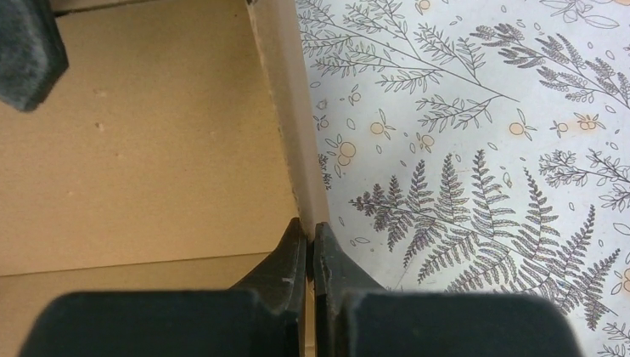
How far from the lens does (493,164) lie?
9.15 inches

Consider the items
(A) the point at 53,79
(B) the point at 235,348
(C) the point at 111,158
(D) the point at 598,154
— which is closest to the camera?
(B) the point at 235,348

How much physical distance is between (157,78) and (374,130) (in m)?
0.15

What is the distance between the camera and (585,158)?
8.88 inches

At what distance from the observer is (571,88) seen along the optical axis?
0.771 ft

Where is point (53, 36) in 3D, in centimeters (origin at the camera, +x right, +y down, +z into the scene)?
(-4.5, -2.5, 6.3)

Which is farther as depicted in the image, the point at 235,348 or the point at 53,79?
the point at 53,79

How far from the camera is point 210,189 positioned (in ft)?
0.57

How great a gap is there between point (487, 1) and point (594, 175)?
13.5 centimetres

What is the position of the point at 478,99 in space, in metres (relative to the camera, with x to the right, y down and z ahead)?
(0.107, -0.052, 0.242)

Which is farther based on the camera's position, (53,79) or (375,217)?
(375,217)

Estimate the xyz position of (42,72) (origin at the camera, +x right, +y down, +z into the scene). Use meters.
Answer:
(-0.047, -0.018, 0.063)

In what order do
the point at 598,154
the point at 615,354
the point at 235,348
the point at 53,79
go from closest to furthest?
the point at 235,348
the point at 53,79
the point at 615,354
the point at 598,154

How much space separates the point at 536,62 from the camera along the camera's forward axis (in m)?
0.24

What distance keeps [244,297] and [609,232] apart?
0.845 feet

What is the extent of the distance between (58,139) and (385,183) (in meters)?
0.18

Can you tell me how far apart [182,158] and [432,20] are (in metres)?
0.20

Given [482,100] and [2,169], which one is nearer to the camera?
[2,169]

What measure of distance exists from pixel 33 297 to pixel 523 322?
0.905 feet

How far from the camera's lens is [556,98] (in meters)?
0.23

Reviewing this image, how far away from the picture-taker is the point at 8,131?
0.15 m

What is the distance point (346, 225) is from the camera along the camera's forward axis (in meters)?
0.24

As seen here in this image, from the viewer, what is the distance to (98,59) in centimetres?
13.3
